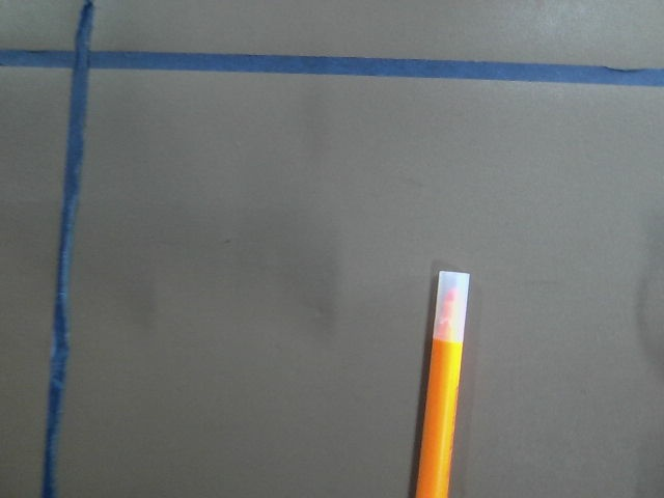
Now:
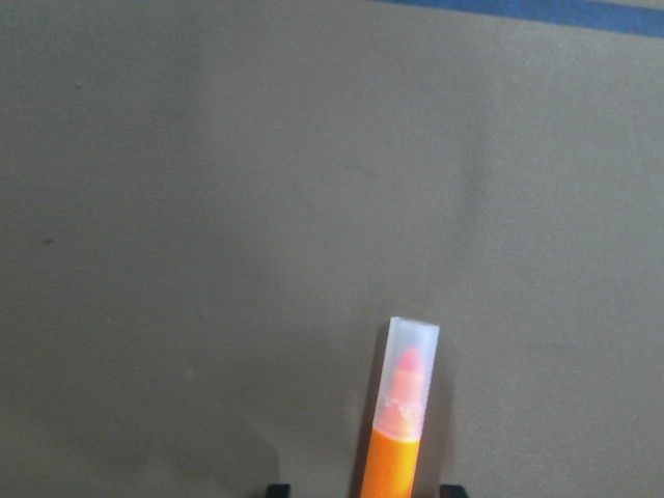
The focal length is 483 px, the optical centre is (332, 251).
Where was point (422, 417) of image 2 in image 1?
[463, 329]
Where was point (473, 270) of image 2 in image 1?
[487, 238]
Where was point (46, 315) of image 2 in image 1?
[229, 285]
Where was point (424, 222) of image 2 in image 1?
[455, 211]
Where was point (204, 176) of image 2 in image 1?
[318, 194]
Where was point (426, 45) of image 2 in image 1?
[448, 101]
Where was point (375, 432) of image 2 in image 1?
[434, 339]
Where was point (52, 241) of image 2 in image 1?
[229, 239]
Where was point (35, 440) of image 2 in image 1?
[228, 360]
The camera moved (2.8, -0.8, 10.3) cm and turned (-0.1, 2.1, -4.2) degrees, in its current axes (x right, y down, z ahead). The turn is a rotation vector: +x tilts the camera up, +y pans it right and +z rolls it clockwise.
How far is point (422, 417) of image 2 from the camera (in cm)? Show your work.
Same point in image 1: (463, 329)
Lens distortion: small
Without the rotation = (463, 329) rotated by (0.1, -2.1, 4.2) degrees = (438, 336)
Shift in y = 336 - 417 = -81 px
Pixels from centre = 336 - 251 = 85 px
Depth = (focal length * move down - pixels from centre * move ahead) / shift = (483 * (-0.8) - 85 * 10.3) / (-81) = (-386.4 - 875.5) / (-81) = -1261.9 / (-81) = 15.6 cm
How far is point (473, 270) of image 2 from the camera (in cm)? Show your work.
Same point in image 1: (487, 238)
Lens distortion: small
Without the rotation = (487, 238) rotated by (0.1, -2.1, 4.2) degrees = (468, 248)
Shift in y = 248 - 270 = -22 px
Pixels from centre = 248 - 251 = -3 px
Depth = (focal length * move down - pixels from centre * move ahead) / shift = (483 * (-0.8) - (-3) * 10.3) / (-22) = (-386.4 - (-30.9)) / (-22) = -355.5 / (-22) = 16.2 cm
